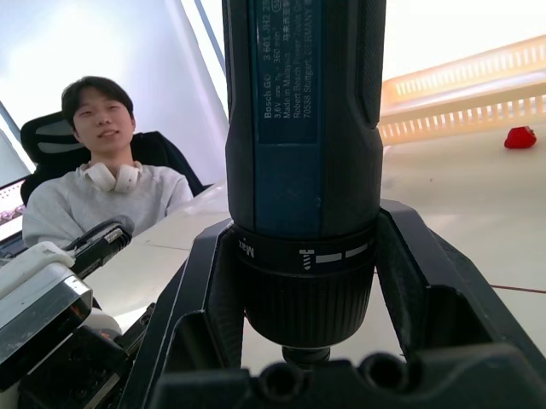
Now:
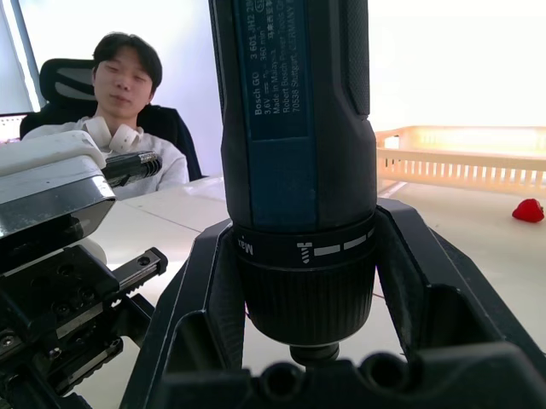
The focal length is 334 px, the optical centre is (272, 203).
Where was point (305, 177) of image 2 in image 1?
moved
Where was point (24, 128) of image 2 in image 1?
[25, 193]
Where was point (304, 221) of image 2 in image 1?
moved
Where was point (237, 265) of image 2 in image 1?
on the gripper
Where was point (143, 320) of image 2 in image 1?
hidden
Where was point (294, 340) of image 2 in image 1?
on the gripper
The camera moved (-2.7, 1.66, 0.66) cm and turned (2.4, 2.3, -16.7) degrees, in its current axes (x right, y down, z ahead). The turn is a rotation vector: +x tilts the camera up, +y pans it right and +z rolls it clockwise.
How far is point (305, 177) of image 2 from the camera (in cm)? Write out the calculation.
Match in image 1: it moved, so can't triangulate
Depth ~ 7.0 cm
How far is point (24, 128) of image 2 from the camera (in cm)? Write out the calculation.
Match in image 1: (25, 193)
Lens distortion: small
Without the rotation = (25, 193) rotated by (-2.4, -2.3, 16.7) degrees = (17, 132)
Shift in x = 17 - 24 = -7 px, too small to triangulate
Depth ~ 105.0 cm
